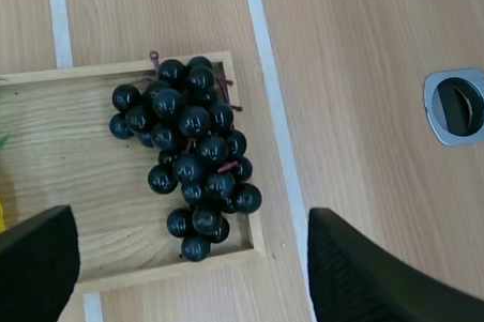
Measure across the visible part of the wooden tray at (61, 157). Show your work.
True size ≈ 15.8 cm
Edge pixels: (92, 66), (134, 282)
Size in pixels = √((134 - 92)² + (282 - 66)²) = 220 px
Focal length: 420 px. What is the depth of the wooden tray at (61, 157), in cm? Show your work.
Depth = focal length × true size / size in pixels = 420 × 15.8 / 220 = 30.2 cm
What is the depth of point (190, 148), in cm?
28.8
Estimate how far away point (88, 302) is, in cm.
29.8
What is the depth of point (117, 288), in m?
0.30
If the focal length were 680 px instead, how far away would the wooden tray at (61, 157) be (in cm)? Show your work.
Depth = focal length × true size / size in pixels = 680 × 15.8 / 220 = 48.8 cm
